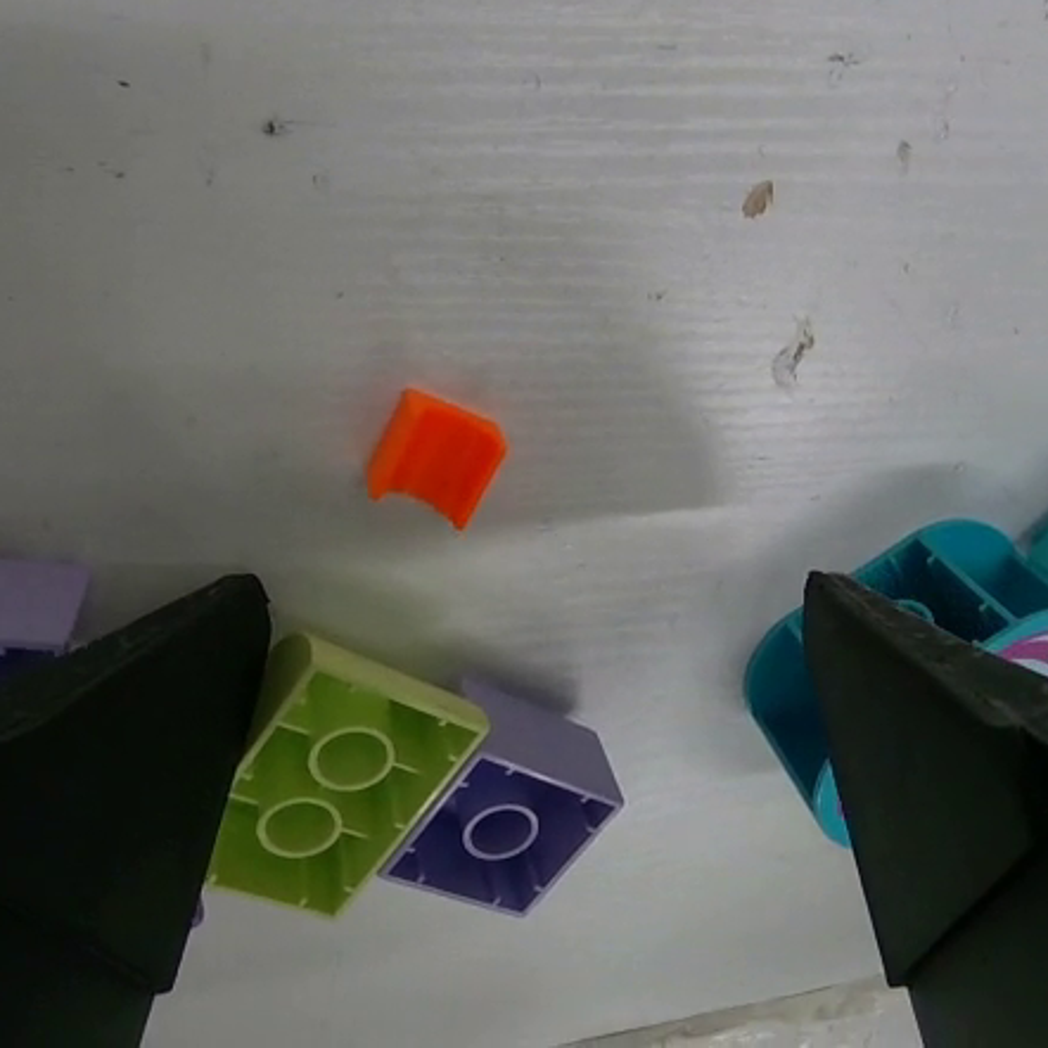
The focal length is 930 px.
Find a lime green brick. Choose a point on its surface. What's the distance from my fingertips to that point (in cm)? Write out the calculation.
Where the fingertips would meet: pixel (527, 593), depth ≈ 14.9 cm
Lime green brick: pixel (359, 745), depth ≈ 14.5 cm
Ahead = object depth − fingertip depth = 14.5 − 14.9 = -0.4 cm
Right of the fingertips ≈ -2.6 cm
Down from the fingertips ≈ 2.4 cm
Total distance = √(ahead² + right² + down²) = √((-0.4)² + (-2.6)² + 2.4²) = 3.6 cm
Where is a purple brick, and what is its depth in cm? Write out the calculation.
Position in the image: (539, 788)
Edge pixels: (477, 901), (554, 715)
Size in pixels = √((554 − 477)² + (901 − 715)²) = 201 px
Actual size ≈ 3.5 cm
Distance from the camera = focal length × actual size / size in pixels = 930 × 3.5 / 201 = 16.2 cm
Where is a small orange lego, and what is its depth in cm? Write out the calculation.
Position in the image: (439, 456)
Edge pixels: (382, 438), (489, 482)
Size in pixels = √((489 − 382)² + (482 − 438)²) = 116 px
Actual size ≈ 1.7 cm
Distance from the camera = focal length × actual size / size in pixels = 930 × 1.7 / 116 = 13.6 cm
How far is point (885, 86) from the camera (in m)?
0.14
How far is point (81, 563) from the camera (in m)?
0.14
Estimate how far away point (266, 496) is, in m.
0.14
